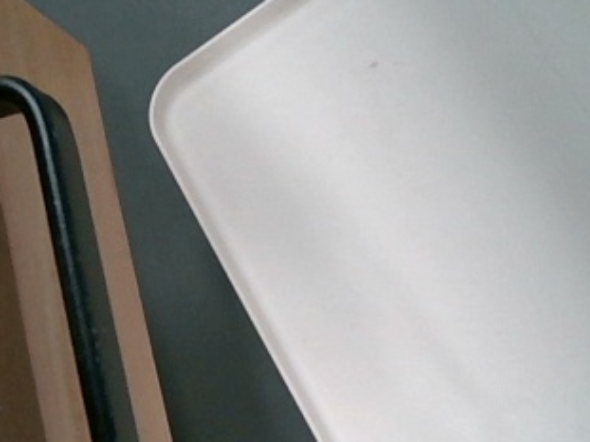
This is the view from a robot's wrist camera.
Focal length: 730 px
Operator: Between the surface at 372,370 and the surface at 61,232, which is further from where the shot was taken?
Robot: the surface at 372,370
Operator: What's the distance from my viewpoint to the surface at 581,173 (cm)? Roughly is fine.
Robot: 40 cm
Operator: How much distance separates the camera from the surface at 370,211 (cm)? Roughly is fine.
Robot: 42 cm
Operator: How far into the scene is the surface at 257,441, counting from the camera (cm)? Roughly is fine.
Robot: 42 cm
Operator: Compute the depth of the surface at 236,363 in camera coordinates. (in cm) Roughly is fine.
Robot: 43 cm
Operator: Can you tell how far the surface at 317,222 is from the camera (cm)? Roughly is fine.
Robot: 43 cm
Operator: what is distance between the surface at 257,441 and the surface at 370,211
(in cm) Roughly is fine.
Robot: 15 cm
